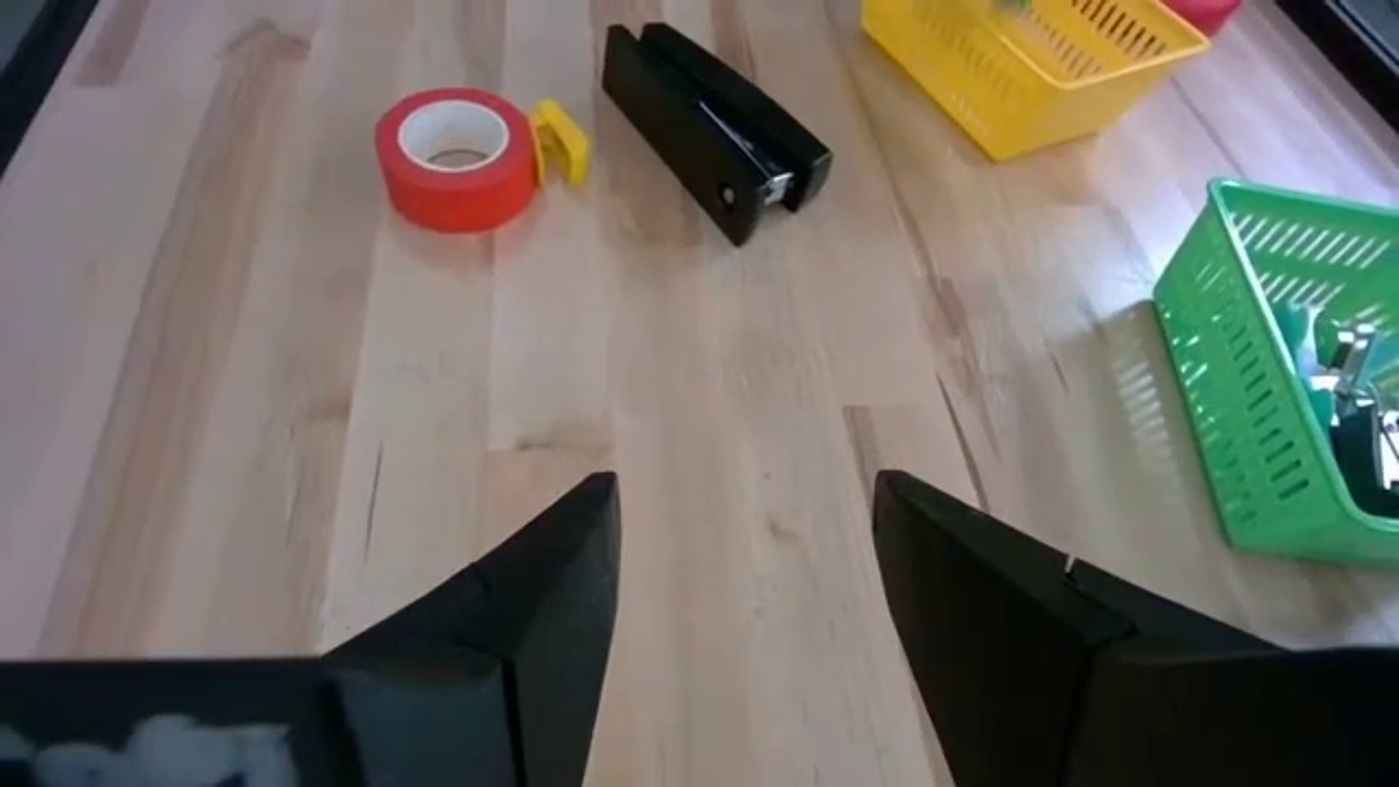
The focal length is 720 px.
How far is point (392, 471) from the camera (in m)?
0.234
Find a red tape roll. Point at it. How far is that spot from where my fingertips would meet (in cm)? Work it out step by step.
Where the fingertips would meet: at (763, 515), depth ≈ 10.9 cm
Red tape roll: at (468, 197), depth ≈ 27.6 cm
Ahead = object depth − fingertip depth = 27.6 − 10.9 = 16.7 cm
Right of the fingertips ≈ -9.8 cm
Down from the fingertips ≈ -9.4 cm
Distance = √(ahead² + right² + down²) = √(16.7² + (-9.8)² + (-9.4)²) = 21.5 cm
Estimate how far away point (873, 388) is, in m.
0.280
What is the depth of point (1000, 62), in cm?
33.1
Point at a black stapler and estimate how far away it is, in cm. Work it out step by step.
Position in the image: (746, 156)
Edges: (662, 161), (744, 79)
Size in the image = √((744 − 662)² + (161 − 79)²) = 116 px
Real size ≈ 5.2 cm
Depth = focal length × real size / size in the image = 720 × 5.2 / 116 = 32.3 cm
